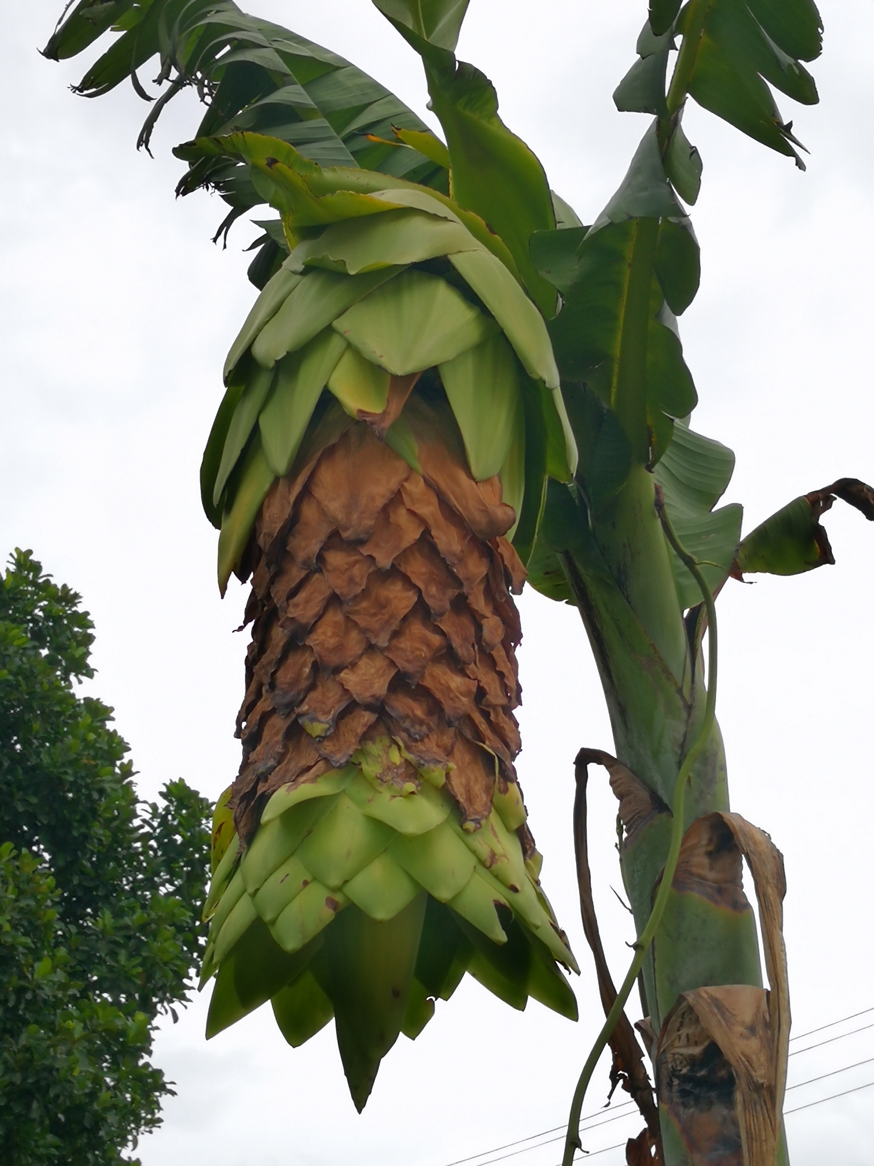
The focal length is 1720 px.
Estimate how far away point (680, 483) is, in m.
2.326
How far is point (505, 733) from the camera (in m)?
1.390
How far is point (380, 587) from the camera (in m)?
1.378
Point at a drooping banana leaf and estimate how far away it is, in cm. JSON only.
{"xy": [626, 310], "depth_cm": 195.4}
